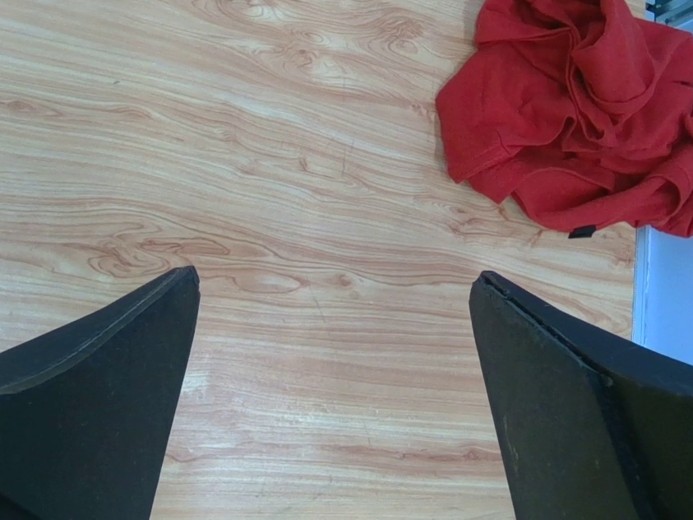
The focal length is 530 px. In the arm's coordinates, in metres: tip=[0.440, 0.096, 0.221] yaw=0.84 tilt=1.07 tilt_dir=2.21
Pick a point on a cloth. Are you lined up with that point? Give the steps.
Cloth: at (584, 134)
Spot straight below the gripper: (229, 296)
Offset right in the image ≈ 0.251 m
Offset up in the image ≈ 0.119 m
Image right, in the arm's axes = (cos(yaw), sin(yaw)) = (cos(0.84), sin(0.84)) = (0.667, 0.745)
Image up, in the arm's axes = (-sin(yaw), cos(yaw)) = (-0.745, 0.667)
Move = offset right * image right + offset up * image up = 0.251 * (0.667, 0.745) + 0.119 * (-0.745, 0.667) = (0.079, 0.266) m
Goal = tip + move = (0.440, 0.096) + (0.079, 0.266) = (0.519, 0.362) m
Distance to move = sqrt(0.079^2 + 0.266^2) = 0.277 m
Lined up (within 0.02 m)? 0.277 >= 0.02, so no
